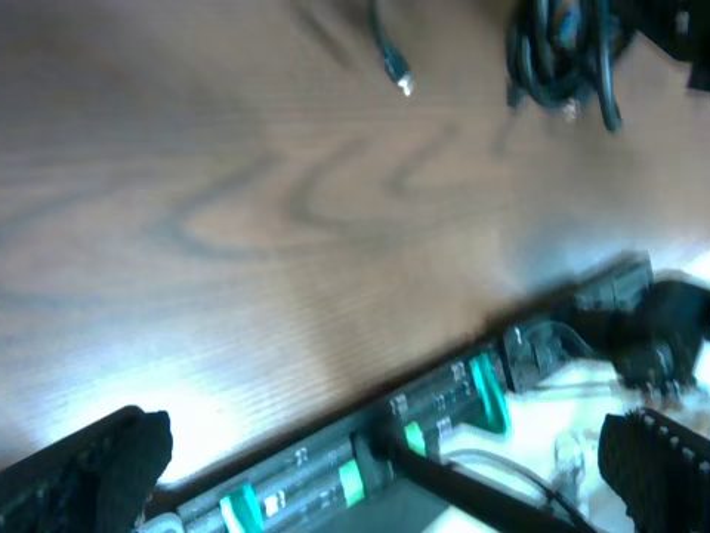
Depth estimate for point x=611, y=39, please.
About 25 centimeters.
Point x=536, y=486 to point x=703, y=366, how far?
About 22 centimeters, straight-line.
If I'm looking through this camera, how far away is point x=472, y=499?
It's about 28 centimeters away.
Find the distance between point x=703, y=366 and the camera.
It's 37 centimeters away.
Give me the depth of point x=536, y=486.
Point x=536, y=486 sits about 50 centimeters away.
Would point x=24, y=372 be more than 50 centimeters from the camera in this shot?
No.
